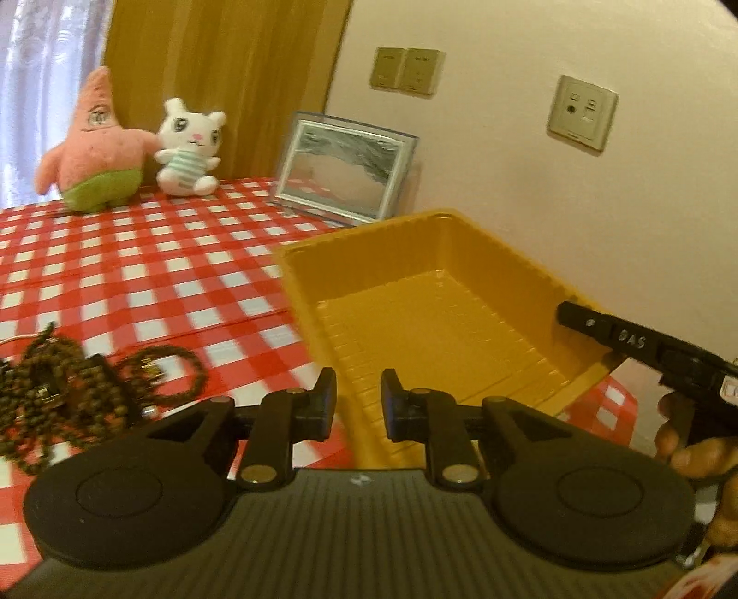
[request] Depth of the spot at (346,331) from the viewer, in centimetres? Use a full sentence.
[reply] From the lens, the spot at (346,331) is about 31 centimetres away.
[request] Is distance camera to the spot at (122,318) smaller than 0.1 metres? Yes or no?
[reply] no
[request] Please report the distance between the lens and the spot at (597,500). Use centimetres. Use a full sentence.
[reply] Relative to the camera, the spot at (597,500) sits at a depth of 4 centimetres.
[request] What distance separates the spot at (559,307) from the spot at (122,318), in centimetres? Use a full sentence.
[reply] A straight line from the spot at (559,307) to the spot at (122,318) would be 37 centimetres long.
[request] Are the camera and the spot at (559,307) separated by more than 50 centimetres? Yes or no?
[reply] no
